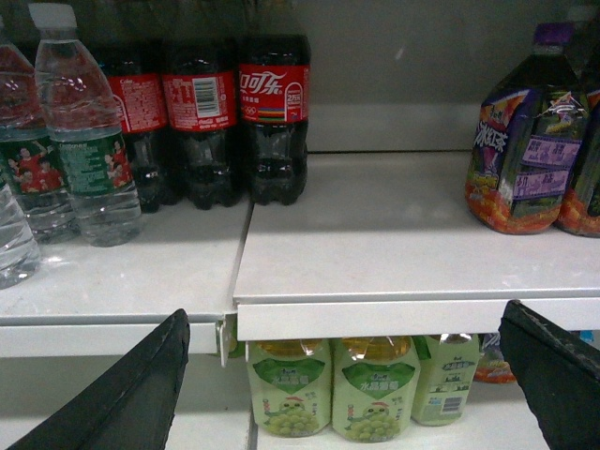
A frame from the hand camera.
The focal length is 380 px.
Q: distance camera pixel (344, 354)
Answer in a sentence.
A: From the lens, pixel (344, 354) is about 388 millimetres away.
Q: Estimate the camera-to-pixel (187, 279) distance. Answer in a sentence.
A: In camera coordinates, pixel (187, 279) has a depth of 348 millimetres.
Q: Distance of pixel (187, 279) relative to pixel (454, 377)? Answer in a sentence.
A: Between pixel (454, 377) and pixel (187, 279), the distance is 300 millimetres.
